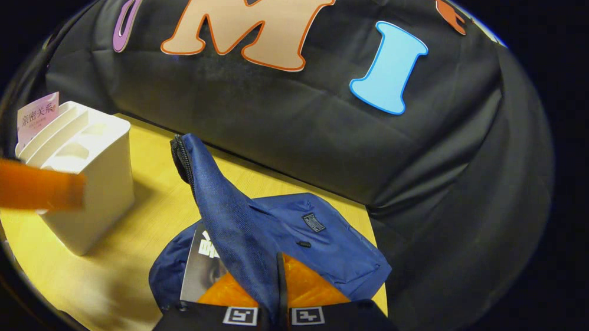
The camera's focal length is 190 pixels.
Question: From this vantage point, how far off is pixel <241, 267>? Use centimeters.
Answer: 9.3

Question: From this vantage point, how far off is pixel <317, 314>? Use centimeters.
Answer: 5.3

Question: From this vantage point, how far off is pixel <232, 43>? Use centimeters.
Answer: 35.0

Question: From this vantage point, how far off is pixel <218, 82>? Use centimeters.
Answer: 41.9

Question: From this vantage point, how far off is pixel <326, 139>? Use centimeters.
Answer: 50.7

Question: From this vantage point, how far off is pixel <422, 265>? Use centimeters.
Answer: 57.2

